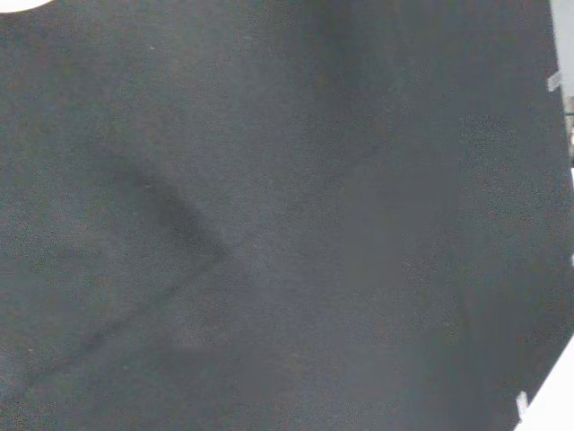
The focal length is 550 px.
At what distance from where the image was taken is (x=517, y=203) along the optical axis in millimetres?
689

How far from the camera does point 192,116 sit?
1.216 feet

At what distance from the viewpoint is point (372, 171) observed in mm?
500

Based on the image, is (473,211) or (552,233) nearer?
(473,211)

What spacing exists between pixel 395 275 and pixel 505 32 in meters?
0.314

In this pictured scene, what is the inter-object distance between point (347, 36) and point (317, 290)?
0.216 metres

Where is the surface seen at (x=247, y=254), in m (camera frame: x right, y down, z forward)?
(-0.032, 0.029, 0.414)

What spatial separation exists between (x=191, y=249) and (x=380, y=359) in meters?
0.250

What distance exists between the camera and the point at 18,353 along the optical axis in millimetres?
312

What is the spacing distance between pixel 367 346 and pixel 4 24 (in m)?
0.391

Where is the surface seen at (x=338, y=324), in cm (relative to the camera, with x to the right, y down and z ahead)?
(4.4, 9.7, 49.0)

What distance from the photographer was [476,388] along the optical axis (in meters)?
0.667

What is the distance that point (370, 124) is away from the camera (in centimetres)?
49.1

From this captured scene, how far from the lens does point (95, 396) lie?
345mm

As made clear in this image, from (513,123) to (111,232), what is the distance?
20.06 inches

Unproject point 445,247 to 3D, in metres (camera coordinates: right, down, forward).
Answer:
(0.168, 0.033, 0.592)

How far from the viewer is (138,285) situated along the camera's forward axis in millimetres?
357

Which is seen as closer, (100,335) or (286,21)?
(100,335)

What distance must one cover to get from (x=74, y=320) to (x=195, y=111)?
15.4cm

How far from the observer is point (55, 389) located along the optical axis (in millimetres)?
328

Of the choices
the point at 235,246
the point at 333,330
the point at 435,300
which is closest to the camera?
the point at 235,246

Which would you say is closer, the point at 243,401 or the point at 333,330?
the point at 243,401

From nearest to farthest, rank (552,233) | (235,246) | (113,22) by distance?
(113,22), (235,246), (552,233)
